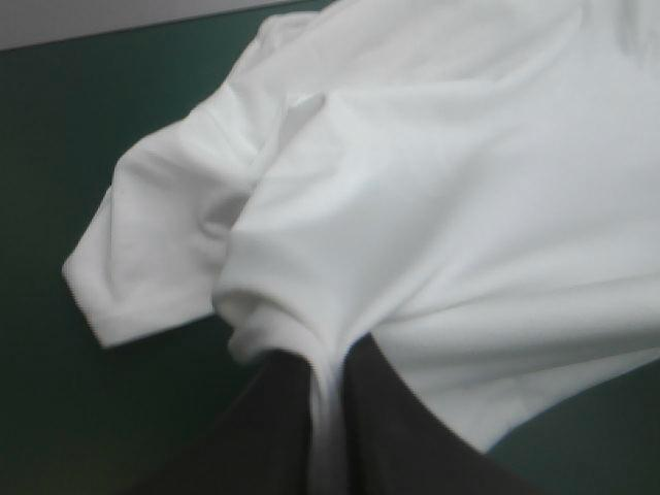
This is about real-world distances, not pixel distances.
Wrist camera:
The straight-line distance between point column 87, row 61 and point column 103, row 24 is 3.0 centimetres.
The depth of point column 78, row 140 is 34.6 centimetres.
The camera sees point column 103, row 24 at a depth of 36.8 centimetres.
